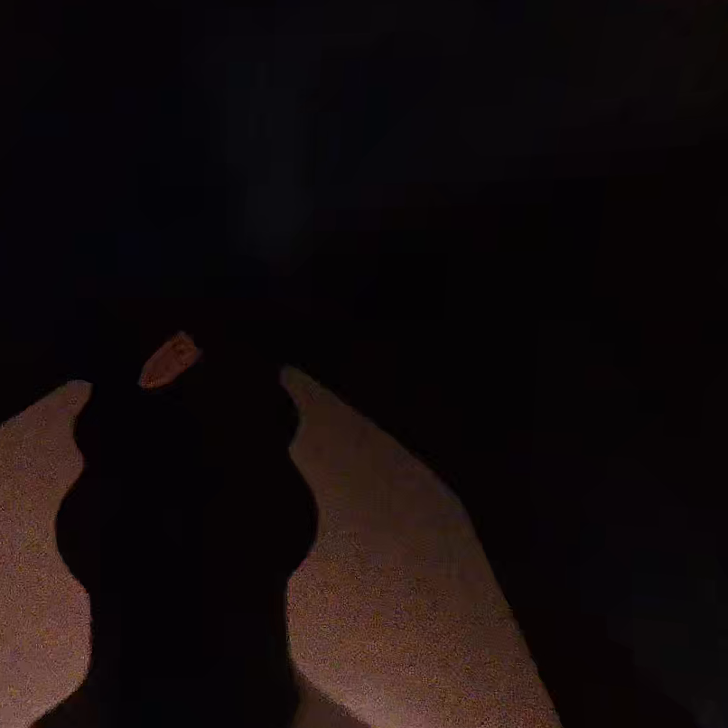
When you look at this photo, can you tell me which of the two, the spot at pixel <673, 17> or the spot at pixel <275, 157>, is positioned farther away from the camera that took it?
the spot at pixel <673, 17>
I'd like the distance from the camera to the spot at pixel <272, 270>.
approximately 15.1 cm
i need the depth for the spot at pixel <496, 641>
approximately 7.9 cm
Depth to the spot at pixel <192, 644>, please.
approximately 12.1 cm
